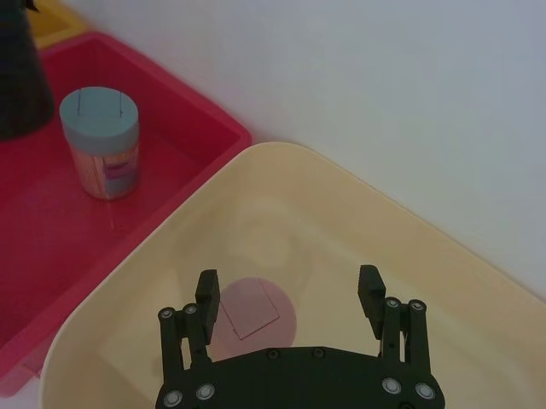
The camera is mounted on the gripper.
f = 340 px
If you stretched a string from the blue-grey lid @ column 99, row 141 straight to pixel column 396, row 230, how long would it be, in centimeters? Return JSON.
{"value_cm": 23.4}
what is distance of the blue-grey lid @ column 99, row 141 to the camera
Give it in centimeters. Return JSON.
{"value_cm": 22.0}
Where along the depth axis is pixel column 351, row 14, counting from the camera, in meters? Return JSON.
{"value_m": 0.201}
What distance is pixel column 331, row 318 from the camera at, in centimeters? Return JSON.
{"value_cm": 28.5}
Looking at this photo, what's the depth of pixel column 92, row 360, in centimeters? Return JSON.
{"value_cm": 21.6}
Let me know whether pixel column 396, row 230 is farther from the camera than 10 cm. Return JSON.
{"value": true}
